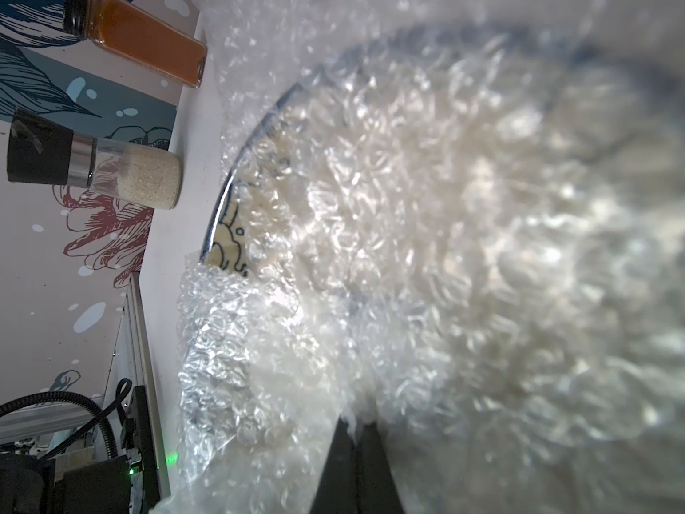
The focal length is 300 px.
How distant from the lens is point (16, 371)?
51.5 cm

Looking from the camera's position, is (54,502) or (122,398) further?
(122,398)

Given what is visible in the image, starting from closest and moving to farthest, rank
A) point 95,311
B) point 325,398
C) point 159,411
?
point 325,398
point 159,411
point 95,311

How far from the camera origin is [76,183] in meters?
0.31

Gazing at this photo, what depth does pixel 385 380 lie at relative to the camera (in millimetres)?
96

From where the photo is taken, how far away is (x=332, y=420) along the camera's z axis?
0.11m

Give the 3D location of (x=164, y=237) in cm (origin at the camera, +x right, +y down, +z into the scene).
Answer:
(-22.2, -2.3, 38.4)

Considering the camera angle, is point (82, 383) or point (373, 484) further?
point (82, 383)

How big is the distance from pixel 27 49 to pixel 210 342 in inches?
17.42

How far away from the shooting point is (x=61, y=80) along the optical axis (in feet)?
1.24

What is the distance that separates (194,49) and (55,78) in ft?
0.67

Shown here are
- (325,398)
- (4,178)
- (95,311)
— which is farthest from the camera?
(95,311)

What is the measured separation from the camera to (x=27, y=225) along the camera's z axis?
43.0cm

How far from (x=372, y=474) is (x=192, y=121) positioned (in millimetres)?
376

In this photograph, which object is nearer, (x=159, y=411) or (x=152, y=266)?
(x=159, y=411)

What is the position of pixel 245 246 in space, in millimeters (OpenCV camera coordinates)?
(-43, -4, 134)

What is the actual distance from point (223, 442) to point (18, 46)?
479 mm

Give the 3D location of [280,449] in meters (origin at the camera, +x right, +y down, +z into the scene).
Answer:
(-0.024, 0.070, 0.118)

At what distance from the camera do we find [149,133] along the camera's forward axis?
449 mm

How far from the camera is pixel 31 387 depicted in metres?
0.54

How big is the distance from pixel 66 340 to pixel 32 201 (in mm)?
238

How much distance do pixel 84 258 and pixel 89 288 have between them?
0.181 feet

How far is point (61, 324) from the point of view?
51.6 cm
